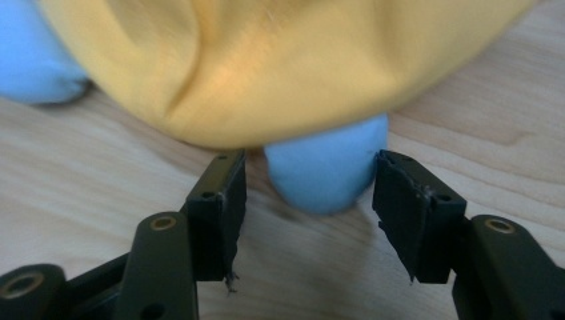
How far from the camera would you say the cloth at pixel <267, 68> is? 99 millimeters.
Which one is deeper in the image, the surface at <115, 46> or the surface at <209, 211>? The surface at <115, 46>.
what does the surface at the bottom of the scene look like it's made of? it looks like light wood, or something with a wood-grain finish.
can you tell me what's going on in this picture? a black gripper is reaching toward a soft-looking blue thing that's partly covered by yellow fabric, with another blue thing off to the left.
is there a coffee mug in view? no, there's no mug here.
